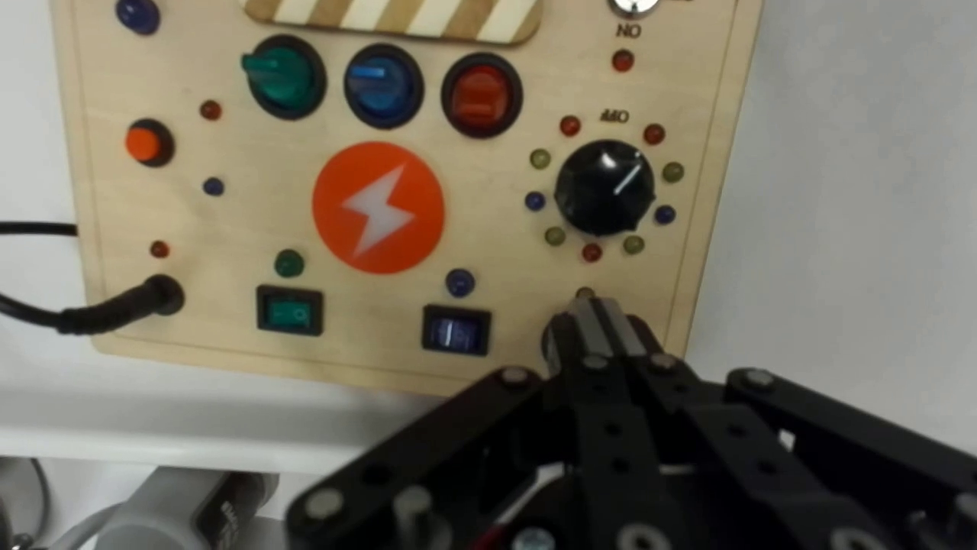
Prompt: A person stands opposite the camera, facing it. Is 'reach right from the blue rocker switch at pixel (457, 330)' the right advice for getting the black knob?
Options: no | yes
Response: no

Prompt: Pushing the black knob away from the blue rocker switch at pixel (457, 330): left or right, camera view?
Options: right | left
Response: right

